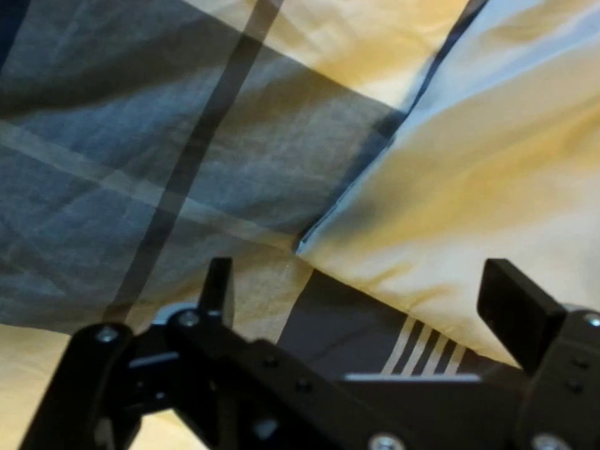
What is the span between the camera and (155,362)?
0.357 feet

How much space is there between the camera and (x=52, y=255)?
0.191m

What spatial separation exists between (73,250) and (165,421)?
0.323 ft

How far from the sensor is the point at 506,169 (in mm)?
230

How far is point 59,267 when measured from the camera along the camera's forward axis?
19.3cm

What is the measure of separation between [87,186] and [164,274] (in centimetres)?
5.1

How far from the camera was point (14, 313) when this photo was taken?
0.193 meters

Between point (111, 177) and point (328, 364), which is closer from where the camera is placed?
point (111, 177)

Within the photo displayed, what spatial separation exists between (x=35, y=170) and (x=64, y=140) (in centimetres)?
1.7

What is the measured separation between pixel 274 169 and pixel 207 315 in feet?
0.336

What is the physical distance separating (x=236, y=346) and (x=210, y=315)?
2.3 cm

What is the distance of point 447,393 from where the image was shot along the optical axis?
0.309ft

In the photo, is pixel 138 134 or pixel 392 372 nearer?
pixel 138 134

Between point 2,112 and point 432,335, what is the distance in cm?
22.7

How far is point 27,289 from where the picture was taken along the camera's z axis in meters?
0.192

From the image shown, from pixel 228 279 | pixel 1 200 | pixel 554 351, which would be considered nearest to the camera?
pixel 554 351

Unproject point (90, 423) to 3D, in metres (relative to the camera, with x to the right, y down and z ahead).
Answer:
(-0.037, 0.035, 0.079)

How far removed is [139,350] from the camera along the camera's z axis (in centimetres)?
10.8

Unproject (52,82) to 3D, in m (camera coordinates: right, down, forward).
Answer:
(-0.096, -0.056, 0.172)

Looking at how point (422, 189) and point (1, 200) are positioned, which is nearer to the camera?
point (1, 200)

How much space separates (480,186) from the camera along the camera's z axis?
0.752 ft

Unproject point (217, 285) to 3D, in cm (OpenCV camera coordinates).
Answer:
(-2.4, 1.8, 13.3)

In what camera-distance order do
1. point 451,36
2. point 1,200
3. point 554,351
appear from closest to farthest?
point 554,351, point 1,200, point 451,36
